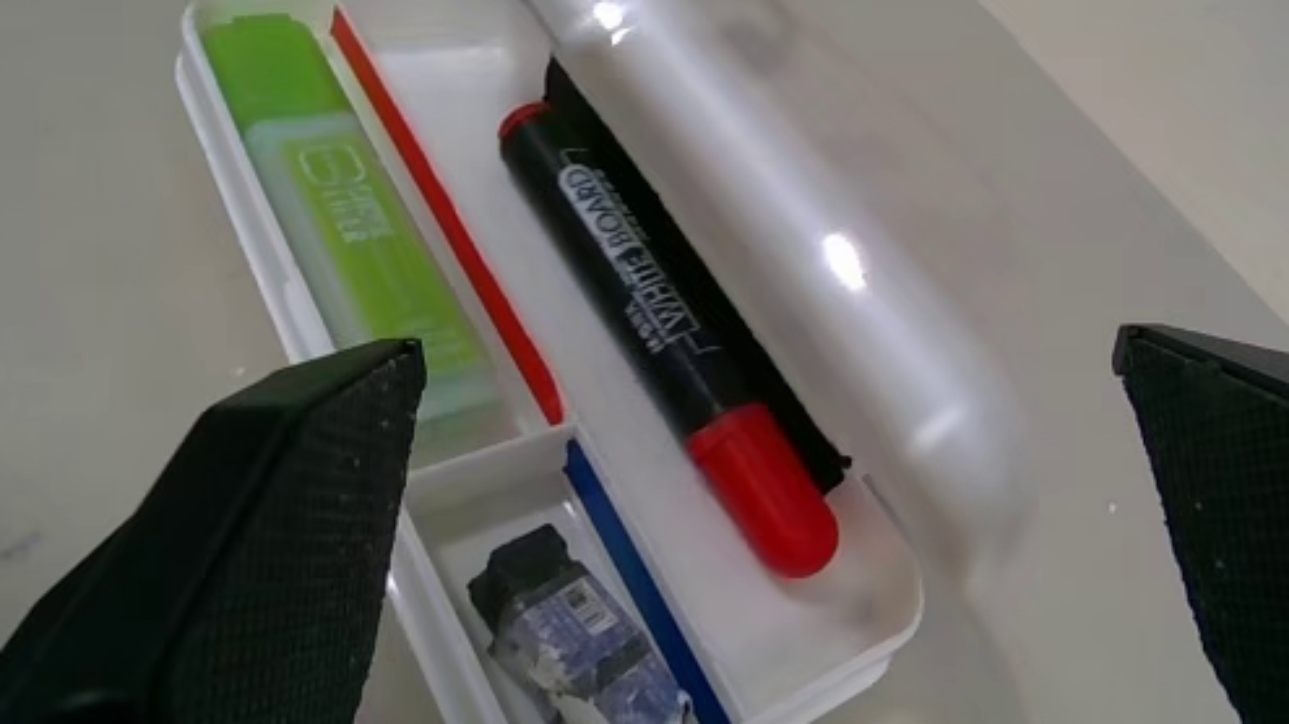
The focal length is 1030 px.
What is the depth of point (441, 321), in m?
0.217
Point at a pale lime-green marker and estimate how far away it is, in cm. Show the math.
Pixel: (378, 285)
Endpoints: (298, 261), (401, 204)
Apparent span = √((401 - 298)² + (261 - 204)²) = 118 px
True span ≈ 2.7 cm
Depth = focal length · true span / apparent span = 1030 · 2.7 / 118 = 23.6 cm
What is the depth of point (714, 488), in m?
0.228
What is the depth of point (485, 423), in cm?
21.0
